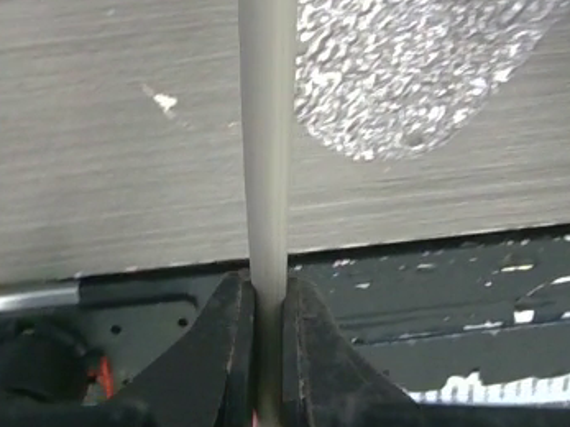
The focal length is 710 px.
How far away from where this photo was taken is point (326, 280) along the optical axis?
0.433m

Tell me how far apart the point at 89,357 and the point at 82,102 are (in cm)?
15.7

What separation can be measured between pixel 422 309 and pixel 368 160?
109mm

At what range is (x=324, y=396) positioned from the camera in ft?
0.269

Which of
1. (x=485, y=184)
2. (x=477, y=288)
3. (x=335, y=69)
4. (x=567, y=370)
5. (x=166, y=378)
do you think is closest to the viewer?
(x=166, y=378)

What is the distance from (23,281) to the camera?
0.418 metres

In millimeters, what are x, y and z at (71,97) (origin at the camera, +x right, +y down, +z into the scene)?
(-113, -61, 374)

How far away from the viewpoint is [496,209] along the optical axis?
42.4cm

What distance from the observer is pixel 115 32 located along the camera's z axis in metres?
0.361

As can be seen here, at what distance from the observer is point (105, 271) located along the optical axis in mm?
420

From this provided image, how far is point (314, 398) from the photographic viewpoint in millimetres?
82

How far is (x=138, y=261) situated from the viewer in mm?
419

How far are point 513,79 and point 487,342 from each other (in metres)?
0.171

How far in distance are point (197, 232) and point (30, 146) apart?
0.104 meters

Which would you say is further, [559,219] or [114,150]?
[559,219]

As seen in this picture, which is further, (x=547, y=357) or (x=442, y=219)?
(x=547, y=357)

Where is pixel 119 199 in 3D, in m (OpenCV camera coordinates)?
(-0.094, -0.008, 0.401)

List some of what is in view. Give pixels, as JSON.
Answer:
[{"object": "slim whitish toothbrush", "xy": [266, 51]}]
